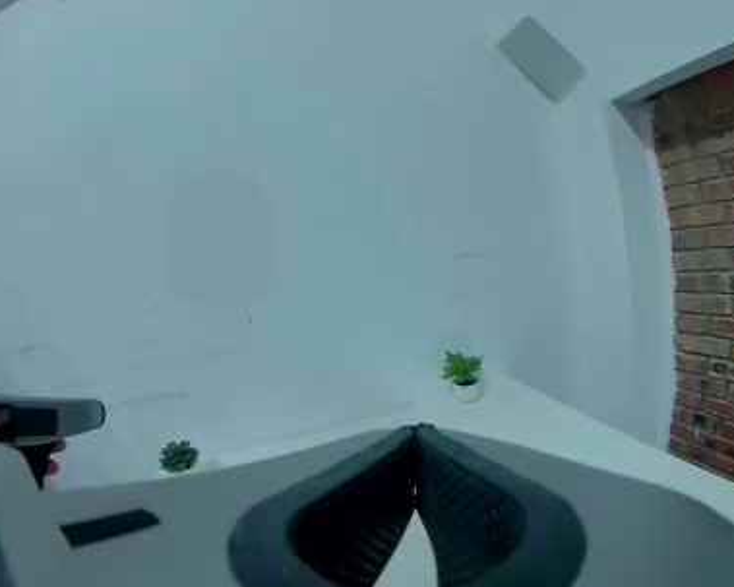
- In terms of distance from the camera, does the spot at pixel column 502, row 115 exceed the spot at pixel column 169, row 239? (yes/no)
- Yes
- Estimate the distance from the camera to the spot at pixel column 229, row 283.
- 20.9 inches
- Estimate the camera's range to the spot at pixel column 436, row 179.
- 22.8 inches
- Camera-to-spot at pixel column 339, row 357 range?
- 22.5 inches
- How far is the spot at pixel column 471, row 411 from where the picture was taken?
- 20.6 inches
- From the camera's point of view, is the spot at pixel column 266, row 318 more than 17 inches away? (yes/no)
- Yes
